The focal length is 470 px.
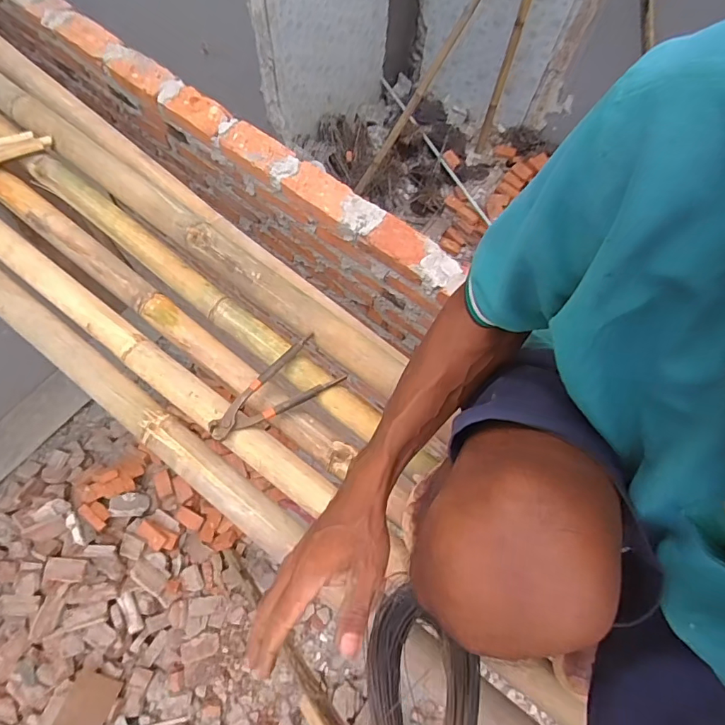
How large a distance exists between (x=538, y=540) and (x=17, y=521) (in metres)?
2.79

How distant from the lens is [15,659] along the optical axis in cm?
212.6

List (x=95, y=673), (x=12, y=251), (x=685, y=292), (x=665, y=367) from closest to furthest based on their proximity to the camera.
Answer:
(x=685, y=292) < (x=665, y=367) < (x=12, y=251) < (x=95, y=673)

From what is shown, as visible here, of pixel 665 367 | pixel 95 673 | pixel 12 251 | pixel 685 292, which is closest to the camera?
pixel 685 292

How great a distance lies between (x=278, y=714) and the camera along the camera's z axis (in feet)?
7.20

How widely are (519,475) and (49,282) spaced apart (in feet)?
2.65

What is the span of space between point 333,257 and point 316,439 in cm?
47.4

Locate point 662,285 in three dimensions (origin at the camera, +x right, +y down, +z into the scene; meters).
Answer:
(0.136, -0.035, 0.211)

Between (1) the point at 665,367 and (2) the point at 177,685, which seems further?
(2) the point at 177,685

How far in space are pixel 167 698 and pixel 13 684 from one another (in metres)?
0.68

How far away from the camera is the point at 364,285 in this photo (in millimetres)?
1034

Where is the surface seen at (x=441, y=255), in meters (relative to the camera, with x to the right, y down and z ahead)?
(0.148, -0.201, 0.873)

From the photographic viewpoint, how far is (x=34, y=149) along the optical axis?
2.866ft

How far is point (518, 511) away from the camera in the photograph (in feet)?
0.76

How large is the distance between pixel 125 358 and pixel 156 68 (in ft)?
2.32

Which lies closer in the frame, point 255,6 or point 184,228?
point 184,228

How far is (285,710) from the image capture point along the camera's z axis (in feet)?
7.22

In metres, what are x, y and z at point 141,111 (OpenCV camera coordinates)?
(-0.522, -0.594, 1.100)

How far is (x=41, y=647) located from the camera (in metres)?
2.15

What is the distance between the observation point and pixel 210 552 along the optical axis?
95.45 inches

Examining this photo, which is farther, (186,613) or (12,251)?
(186,613)

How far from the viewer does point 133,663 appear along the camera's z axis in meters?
2.17

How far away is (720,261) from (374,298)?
2.881 ft
